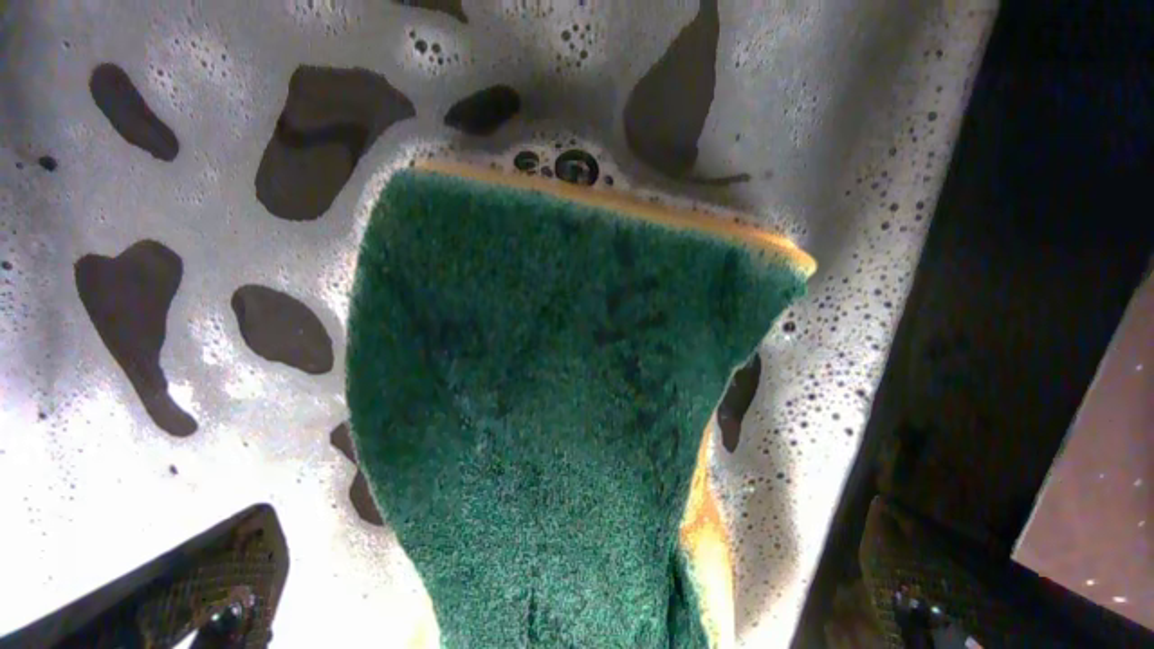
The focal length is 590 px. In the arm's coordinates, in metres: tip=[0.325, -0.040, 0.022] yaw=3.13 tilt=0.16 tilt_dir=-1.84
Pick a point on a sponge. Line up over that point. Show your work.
Sponge: at (543, 397)
Going straight down, the gripper lands at: (573, 532)
Error right in the image: about -0.004 m
Error up in the image: about 0.025 m
Image right, in the arm's axes = (cos(yaw), sin(yaw)) = (cos(3.13), sin(3.13)) = (-1.000, 0.012)
Image up, in the arm's axes = (-sin(yaw), cos(yaw)) = (-0.012, -1.000)
Move = error right * image right + error up * image up = -0.004 * (-1.000, 0.012) + 0.025 * (-0.012, -1.000) = (0.004, -0.025) m
Goal = tip + move = (0.325, -0.040) + (0.004, -0.025) = (0.329, -0.065) m
Length of the move = sqrt(0.004^2 + (-0.025)^2) = 0.025 m
Lined up before moving (within 0.02 m)? 0.025 >= 0.02, so no
